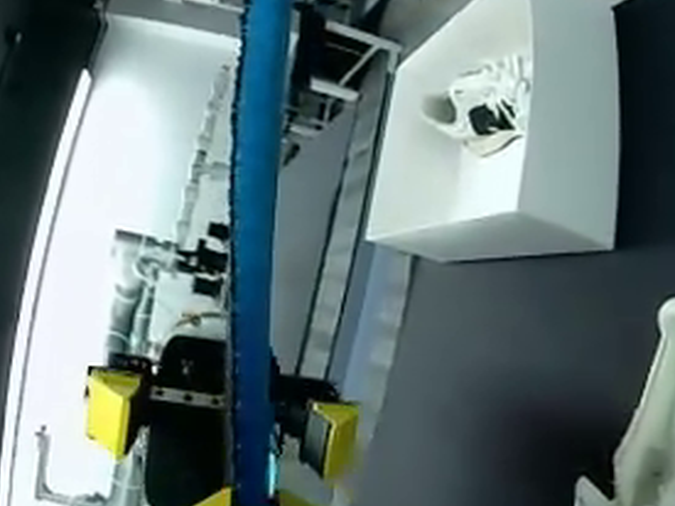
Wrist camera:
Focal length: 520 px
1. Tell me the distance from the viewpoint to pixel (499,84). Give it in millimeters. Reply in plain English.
About 625 mm.
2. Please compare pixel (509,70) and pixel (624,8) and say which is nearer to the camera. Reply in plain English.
Pixel (624,8) is in front.
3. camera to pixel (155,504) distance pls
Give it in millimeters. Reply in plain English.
Somewhere near 250 mm.
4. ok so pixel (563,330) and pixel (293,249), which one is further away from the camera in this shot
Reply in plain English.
That's pixel (293,249).
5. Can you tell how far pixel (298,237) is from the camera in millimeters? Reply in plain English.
Pixel (298,237) sits about 1903 mm away.
